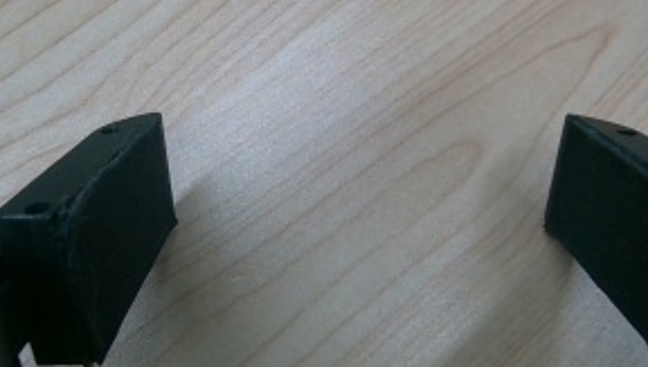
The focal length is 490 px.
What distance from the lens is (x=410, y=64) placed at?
0.406 ft

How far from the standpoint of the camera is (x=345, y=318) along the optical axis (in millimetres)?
102

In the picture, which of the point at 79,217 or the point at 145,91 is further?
the point at 145,91

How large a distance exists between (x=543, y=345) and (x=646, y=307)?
3.2cm

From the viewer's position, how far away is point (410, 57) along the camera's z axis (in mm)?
125

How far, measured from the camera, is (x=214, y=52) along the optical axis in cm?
12.5

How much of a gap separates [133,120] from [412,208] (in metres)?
0.06

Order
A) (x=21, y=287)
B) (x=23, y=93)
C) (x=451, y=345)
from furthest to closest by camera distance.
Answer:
1. (x=23, y=93)
2. (x=451, y=345)
3. (x=21, y=287)

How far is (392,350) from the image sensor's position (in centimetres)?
10.0

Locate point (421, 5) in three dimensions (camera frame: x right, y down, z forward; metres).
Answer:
(0.027, -0.048, 0.131)

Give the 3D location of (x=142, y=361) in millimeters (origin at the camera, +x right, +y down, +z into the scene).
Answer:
(-36, 36, 100)

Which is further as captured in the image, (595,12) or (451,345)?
(595,12)

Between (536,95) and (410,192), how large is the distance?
42 millimetres

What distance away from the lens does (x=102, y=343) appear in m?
0.07

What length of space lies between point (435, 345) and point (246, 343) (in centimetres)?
3.8

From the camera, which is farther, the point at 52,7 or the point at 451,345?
the point at 52,7

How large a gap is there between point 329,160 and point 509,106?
4.7 centimetres

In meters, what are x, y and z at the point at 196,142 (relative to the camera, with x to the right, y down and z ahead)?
(-0.030, -0.010, 0.116)

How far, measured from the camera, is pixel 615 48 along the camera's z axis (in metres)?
0.12

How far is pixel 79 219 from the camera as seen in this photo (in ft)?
0.21

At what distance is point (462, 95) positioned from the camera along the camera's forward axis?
0.12 metres

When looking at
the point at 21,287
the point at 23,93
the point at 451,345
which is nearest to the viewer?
the point at 21,287

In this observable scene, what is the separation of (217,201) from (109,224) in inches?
1.54
